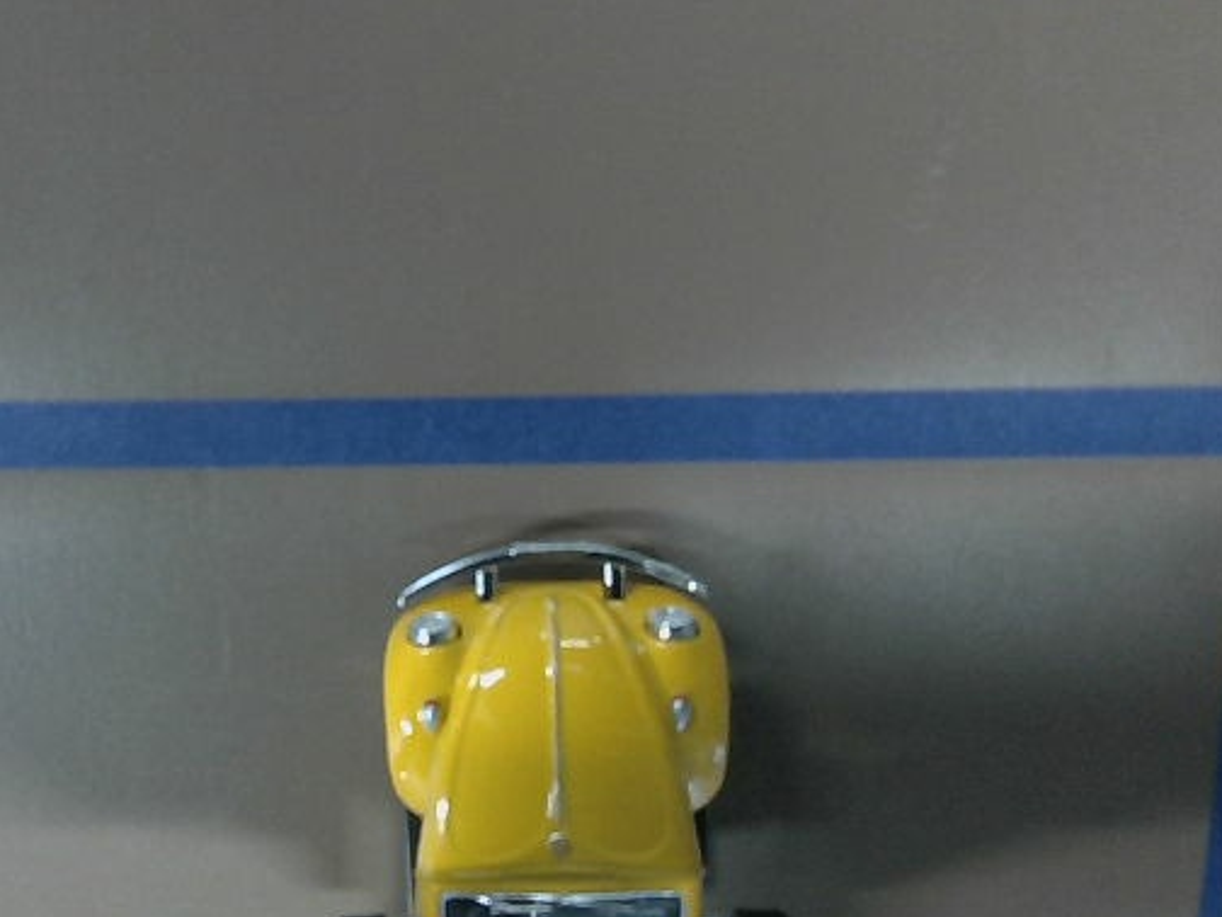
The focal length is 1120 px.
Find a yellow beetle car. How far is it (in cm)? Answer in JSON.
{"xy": [554, 668], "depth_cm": 14.5}
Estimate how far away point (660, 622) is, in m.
0.15
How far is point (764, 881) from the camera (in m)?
0.18
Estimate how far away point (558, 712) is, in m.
0.14
